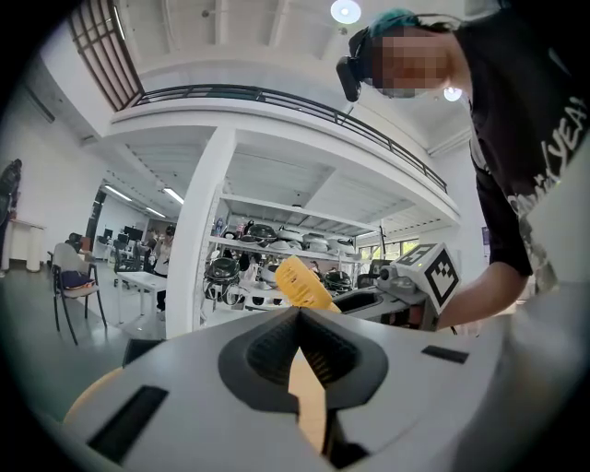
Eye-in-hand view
the spot at column 410, row 136 depth estimate (feet) = 9.7
range delta the spot at column 335, row 192 minus the spot at column 211, row 316 (feet) = 4.8
farther-by the spot at column 334, row 162 vs the spot at column 294, row 243 (feet) = 0.8
front-most of the spot at column 205, row 192, the spot at column 294, row 158 = spot at column 205, row 192
estimated 3D distance, the spot at column 294, row 158 to the spot at column 410, row 136 (feet) = 13.2
true distance the spot at column 205, row 192 to the spot at column 334, row 162 (feet) = 5.0
